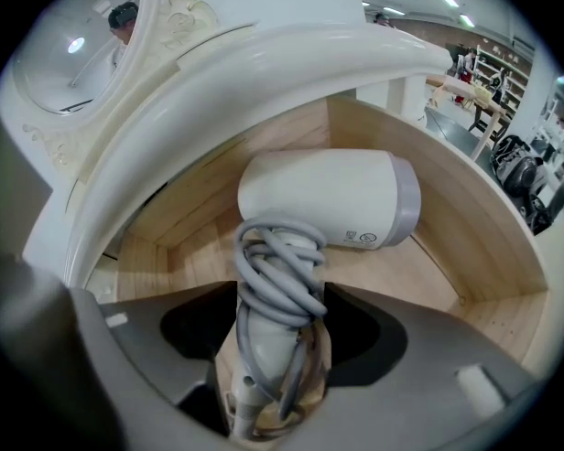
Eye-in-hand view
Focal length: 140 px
Give the depth of the white hair dryer at (x=327, y=203) relative to the camera.
Approximately 8.3 cm.

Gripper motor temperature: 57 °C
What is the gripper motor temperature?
57 °C

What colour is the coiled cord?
Grey

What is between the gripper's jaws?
A hair dryer's handle wrapped in its cord

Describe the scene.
A white hair dryer with its grey cord wrapped around the handle lies in an open wooden drawer, with the gripper's jaws on either side of the handle. The drawer belongs to a white piece of furniture with ornate carving and a mirror. Behind it is a bright room with shelves, a wooden chair and a black bag or similar dark item.

